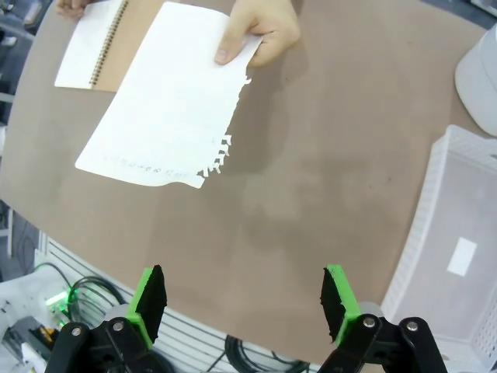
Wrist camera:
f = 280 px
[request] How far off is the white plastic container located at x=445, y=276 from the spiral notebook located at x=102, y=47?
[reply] Just about 714 mm.
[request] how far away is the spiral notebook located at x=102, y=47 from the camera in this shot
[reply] 454 mm, roughly.
